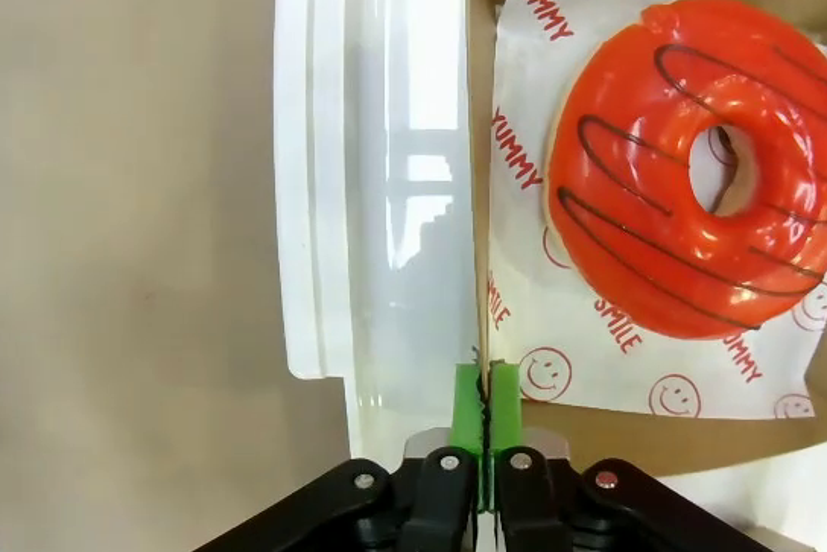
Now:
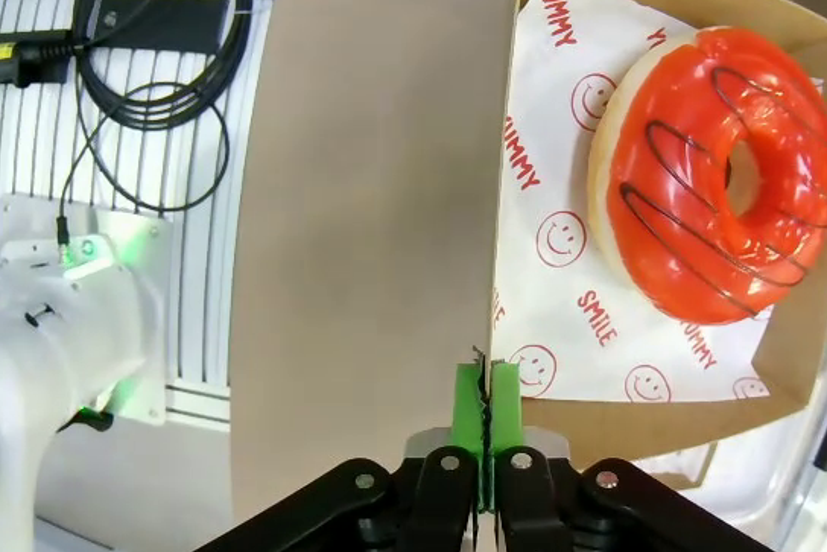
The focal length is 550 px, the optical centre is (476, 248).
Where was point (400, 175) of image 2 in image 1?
[38, 273]
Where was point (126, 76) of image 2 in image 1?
out of view
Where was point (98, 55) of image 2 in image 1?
out of view
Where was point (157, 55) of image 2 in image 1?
out of view
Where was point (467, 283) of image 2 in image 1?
[183, 459]
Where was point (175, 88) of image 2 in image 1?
out of view
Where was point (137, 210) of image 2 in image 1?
out of view
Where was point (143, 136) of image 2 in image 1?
out of view
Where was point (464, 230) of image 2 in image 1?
[145, 364]
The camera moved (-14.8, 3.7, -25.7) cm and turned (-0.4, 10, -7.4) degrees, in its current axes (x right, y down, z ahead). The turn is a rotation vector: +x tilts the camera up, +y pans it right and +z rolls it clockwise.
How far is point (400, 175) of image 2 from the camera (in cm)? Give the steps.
In image 1: (38, 273)
Lens distortion: too large to triangulate
Estimated depth ≈ 39.5 cm
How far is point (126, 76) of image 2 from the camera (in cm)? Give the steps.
In image 1: out of view, so can't triangulate
Estimated depth ≈ 46.6 cm
